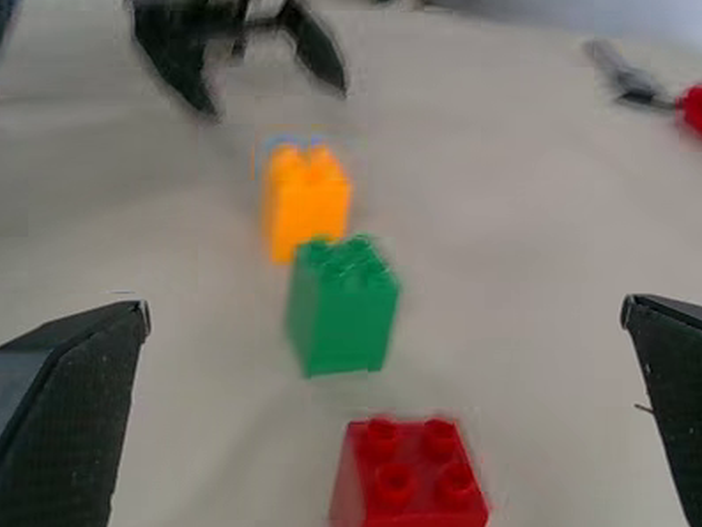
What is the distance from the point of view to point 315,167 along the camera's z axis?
31.1 centimetres

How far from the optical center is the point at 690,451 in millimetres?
86

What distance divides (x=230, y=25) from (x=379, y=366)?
0.227m

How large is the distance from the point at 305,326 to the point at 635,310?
0.523 feet

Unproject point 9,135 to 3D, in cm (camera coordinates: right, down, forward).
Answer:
(-18.1, -6.8, 37.0)

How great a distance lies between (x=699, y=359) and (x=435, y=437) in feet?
0.336

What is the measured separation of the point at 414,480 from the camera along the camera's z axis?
167 mm

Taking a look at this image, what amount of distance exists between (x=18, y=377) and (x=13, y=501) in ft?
0.044

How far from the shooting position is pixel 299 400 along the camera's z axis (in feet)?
0.789

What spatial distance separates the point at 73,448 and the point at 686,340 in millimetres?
73

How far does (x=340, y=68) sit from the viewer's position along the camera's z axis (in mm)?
416

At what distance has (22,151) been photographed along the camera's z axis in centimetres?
36.0

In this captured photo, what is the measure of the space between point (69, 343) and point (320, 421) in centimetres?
16.2

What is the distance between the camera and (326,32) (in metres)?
0.415

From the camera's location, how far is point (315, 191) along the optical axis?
29.8 centimetres

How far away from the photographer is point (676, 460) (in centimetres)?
9.0

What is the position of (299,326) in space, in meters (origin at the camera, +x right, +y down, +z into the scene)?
(-0.019, 0.023, 0.256)

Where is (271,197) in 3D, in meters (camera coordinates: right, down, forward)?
(-0.035, -0.029, 0.311)
